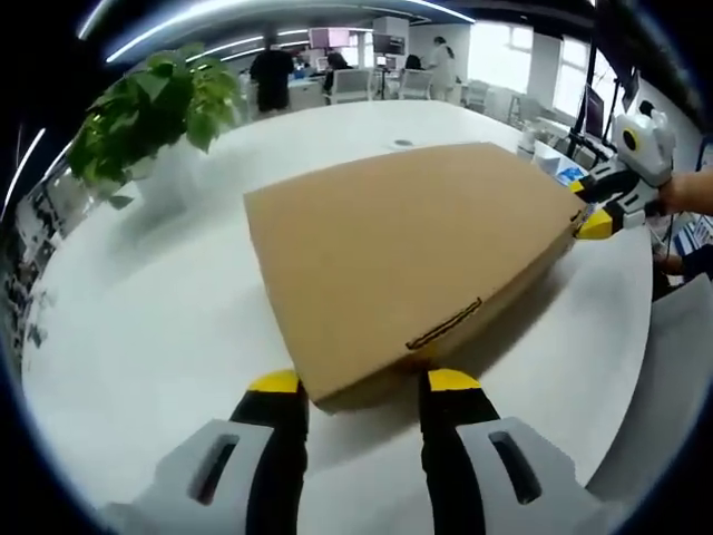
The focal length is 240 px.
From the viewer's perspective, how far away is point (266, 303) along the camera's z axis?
20.1 centimetres

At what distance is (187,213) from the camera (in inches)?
12.38

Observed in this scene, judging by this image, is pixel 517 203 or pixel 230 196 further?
pixel 230 196

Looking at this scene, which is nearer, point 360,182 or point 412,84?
point 360,182

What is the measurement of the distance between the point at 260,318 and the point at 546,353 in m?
0.263

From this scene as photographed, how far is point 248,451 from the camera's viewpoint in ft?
0.143

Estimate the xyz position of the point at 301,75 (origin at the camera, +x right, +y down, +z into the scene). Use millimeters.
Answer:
(-1329, -3956, 3580)

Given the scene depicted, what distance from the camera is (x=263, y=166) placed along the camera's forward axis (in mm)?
405

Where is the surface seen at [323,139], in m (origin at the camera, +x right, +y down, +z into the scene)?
(-0.097, -0.292, 0.487)

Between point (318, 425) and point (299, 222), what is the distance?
0.444ft

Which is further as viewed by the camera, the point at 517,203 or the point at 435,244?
the point at 517,203

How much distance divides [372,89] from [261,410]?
2979 mm

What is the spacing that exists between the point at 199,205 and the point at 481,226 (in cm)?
41.5

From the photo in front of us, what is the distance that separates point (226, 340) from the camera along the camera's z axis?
0.571 ft

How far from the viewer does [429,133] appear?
20.93 inches

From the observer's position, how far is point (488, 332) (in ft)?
0.581

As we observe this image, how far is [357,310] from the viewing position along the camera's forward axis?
9.4 centimetres

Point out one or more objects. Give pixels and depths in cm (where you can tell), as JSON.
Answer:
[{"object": "potted green plant", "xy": [156, 112]}, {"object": "round white table", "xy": [145, 334]}, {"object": "closed brown cardboard shoe box", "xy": [412, 245], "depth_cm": 11.7}]
